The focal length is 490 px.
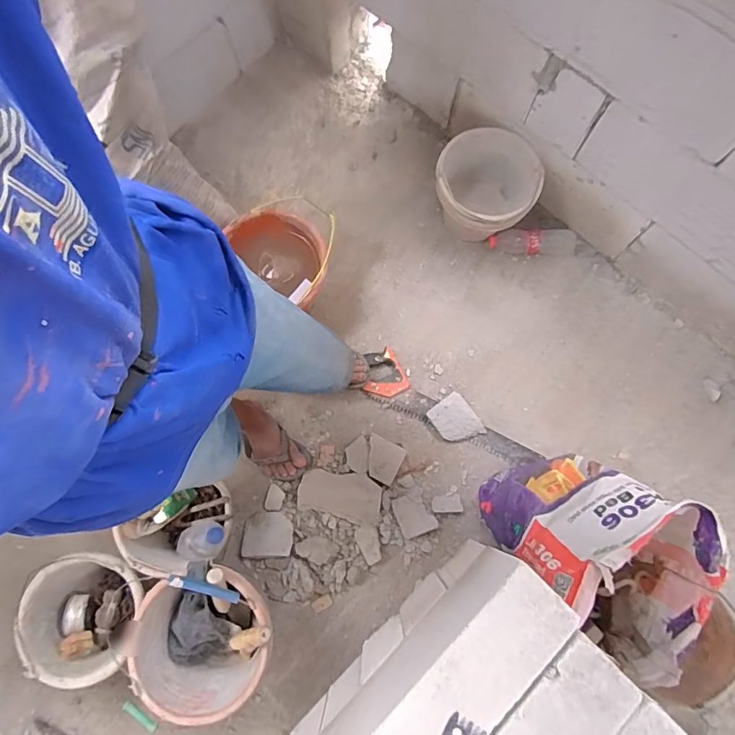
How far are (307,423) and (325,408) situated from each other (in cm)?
6.1

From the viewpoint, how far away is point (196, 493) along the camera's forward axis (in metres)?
1.15

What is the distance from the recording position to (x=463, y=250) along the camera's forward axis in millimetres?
1381

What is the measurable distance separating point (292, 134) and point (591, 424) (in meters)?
1.19

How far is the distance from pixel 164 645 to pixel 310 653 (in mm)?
326

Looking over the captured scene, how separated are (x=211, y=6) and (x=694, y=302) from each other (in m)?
1.49

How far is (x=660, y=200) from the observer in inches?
43.01

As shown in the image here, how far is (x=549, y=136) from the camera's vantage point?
118.4cm

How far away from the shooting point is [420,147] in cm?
146.2

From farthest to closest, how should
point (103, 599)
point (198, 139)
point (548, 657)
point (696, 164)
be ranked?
point (198, 139) > point (103, 599) > point (696, 164) > point (548, 657)

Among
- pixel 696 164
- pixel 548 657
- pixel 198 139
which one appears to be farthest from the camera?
pixel 198 139

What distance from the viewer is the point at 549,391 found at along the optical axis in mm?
1283

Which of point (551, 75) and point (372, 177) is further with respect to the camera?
point (372, 177)

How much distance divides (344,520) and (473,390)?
0.47 metres

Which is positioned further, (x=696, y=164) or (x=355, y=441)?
(x=355, y=441)

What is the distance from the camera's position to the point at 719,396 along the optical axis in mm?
1247

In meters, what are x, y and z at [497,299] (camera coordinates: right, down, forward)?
(0.359, -0.186, 1.346)

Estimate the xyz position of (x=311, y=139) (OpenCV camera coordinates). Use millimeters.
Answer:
(-168, -684, 1465)

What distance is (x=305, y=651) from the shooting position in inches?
45.12

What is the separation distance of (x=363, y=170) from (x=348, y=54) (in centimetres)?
39.2

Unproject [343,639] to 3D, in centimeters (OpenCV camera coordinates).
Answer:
(-5.7, 64.0, 115.0)

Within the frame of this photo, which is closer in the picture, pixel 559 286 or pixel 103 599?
pixel 103 599

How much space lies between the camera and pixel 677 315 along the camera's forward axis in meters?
1.30
